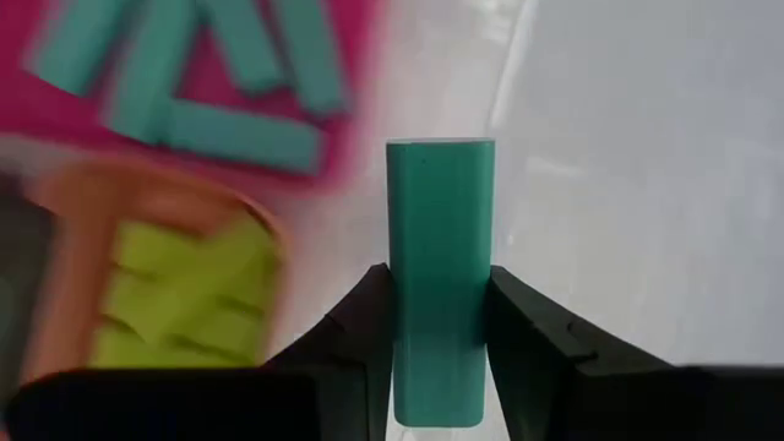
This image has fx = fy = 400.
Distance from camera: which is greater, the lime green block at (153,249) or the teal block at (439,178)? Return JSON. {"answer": "lime green block"}
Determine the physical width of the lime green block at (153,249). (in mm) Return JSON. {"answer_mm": 24}
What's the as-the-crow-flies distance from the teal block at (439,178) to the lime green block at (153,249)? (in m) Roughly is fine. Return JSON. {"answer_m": 0.17}
